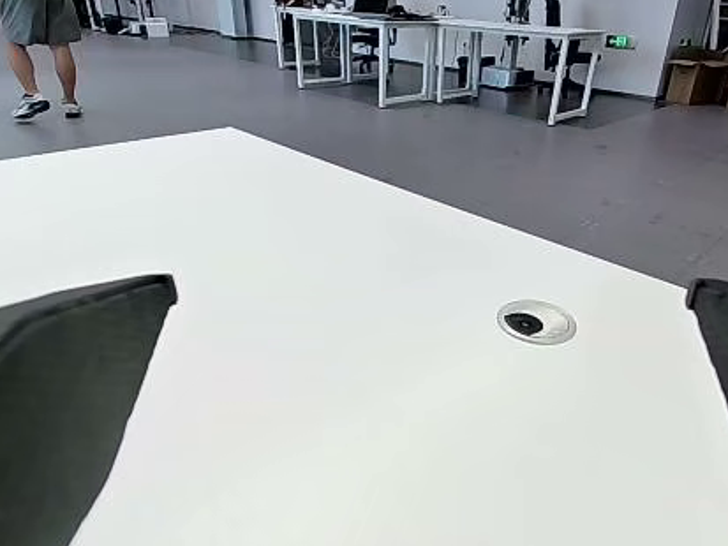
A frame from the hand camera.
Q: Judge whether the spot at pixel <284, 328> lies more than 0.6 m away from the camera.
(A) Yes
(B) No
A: (B) No
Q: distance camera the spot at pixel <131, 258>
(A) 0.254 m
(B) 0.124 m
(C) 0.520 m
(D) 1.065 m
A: (C) 0.520 m
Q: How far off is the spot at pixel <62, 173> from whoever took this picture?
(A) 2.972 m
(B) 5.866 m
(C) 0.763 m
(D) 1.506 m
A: (C) 0.763 m
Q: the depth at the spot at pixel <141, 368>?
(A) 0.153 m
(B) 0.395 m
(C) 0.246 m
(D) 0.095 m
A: (D) 0.095 m
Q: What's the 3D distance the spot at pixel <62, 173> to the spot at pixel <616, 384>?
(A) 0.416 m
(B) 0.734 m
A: (B) 0.734 m
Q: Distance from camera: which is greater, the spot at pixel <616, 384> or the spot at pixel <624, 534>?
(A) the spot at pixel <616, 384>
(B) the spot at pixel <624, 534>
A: (A) the spot at pixel <616, 384>
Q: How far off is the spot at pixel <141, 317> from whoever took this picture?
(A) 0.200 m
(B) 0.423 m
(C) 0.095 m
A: (C) 0.095 m
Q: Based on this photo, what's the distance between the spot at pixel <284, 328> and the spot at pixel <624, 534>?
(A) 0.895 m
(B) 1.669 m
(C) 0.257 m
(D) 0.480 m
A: (C) 0.257 m
